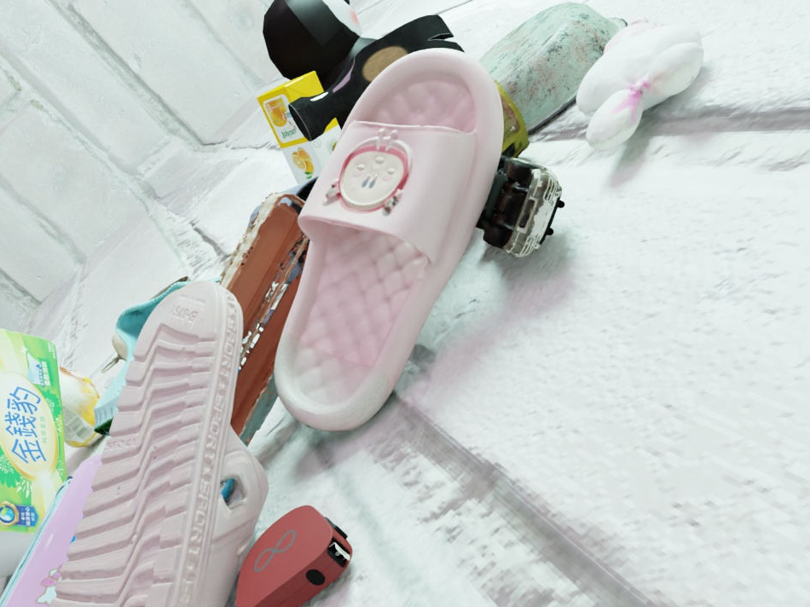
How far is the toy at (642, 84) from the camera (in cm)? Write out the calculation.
Opposite edges: (585, 135), (699, 35)
Actual size ≈ 8.9 cm
Apparent size = √((699 - 585)² + (135 - 35)²) = 152 px
Focal length ≈ 780 px
Depth = focal length · actual size / apparent size = 780 · 8.9 / 152 = 45.7 cm
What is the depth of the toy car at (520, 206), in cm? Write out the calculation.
Opposite edges: (539, 165), (507, 253)
Actual size ≈ 5.2 cm
Apparent size = √((539 - 507)² + (253 - 165)²) = 94 px
Depth = focal length · actual size / apparent size = 780 · 5.2 / 94 = 43.1 cm
